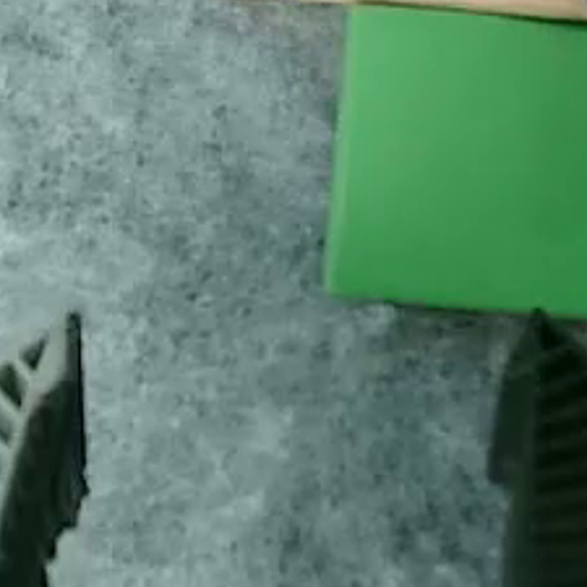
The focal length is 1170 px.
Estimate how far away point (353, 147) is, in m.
0.128
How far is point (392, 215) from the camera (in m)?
0.127
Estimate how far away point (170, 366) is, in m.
0.139
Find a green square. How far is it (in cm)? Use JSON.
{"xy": [486, 157], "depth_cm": 12.6}
